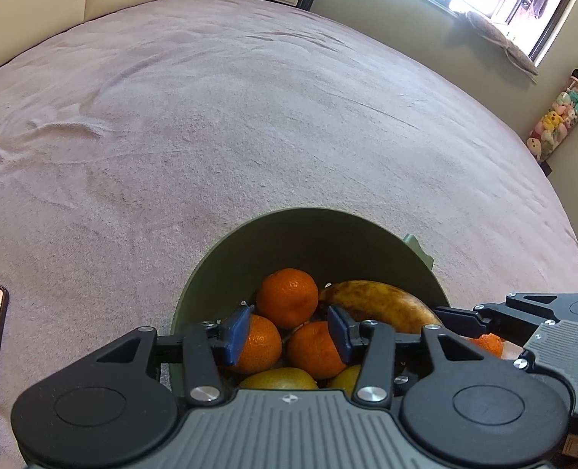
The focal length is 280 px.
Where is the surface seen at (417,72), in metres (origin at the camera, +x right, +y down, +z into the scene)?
(0.510, -0.656, 0.922)

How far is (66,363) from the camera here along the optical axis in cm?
14.4

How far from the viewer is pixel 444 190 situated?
16.46 inches

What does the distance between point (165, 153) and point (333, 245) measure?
8.27 inches

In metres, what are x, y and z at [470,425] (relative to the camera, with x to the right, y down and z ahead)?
(0.039, 0.041, 0.041)

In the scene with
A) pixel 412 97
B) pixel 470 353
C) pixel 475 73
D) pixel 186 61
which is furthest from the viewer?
pixel 475 73

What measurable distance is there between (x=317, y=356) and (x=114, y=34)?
0.800 meters

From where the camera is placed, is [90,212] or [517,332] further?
[90,212]

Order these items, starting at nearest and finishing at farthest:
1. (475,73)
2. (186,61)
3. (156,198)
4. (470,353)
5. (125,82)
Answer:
(470,353), (156,198), (125,82), (186,61), (475,73)

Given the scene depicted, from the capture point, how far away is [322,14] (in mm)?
1567

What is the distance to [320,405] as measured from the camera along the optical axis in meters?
0.057

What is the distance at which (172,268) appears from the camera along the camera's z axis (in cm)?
21.6

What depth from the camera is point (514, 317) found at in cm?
12.2

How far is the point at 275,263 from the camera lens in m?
0.200

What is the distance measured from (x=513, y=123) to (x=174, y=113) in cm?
247.2

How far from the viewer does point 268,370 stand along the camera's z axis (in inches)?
6.55

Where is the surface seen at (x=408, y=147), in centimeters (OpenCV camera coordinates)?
(21.5, -15.9, 46.6)

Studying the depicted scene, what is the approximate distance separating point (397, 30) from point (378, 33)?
139 mm

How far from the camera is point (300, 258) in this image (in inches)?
8.19

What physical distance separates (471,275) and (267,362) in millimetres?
299

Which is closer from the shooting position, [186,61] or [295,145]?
[295,145]

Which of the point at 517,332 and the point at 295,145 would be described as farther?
the point at 295,145

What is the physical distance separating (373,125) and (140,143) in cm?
38.4
